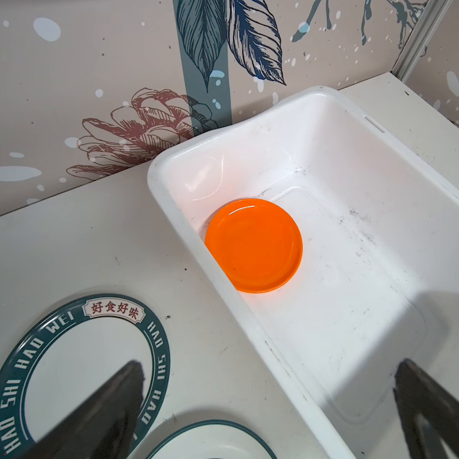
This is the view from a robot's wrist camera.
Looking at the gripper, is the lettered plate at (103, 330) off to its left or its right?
Left.
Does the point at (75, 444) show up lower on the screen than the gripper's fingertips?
Yes.
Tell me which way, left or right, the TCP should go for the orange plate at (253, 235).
Left.
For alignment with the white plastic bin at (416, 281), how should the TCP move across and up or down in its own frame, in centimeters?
Right by 24.4 centimeters and down by 17.7 centimeters.
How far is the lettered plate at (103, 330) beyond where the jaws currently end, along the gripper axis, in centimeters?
17.8 centimeters.
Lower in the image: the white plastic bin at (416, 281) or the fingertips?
The fingertips.
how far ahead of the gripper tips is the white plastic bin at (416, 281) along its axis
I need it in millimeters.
270 millimeters.
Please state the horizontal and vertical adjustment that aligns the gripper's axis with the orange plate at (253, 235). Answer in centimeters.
Left by 2.0 centimeters and down by 11.3 centimeters.
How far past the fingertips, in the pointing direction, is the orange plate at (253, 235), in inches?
11.9 inches.
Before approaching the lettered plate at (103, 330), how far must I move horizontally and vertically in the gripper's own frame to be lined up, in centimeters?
Left by 20.8 centimeters and down by 17.3 centimeters.
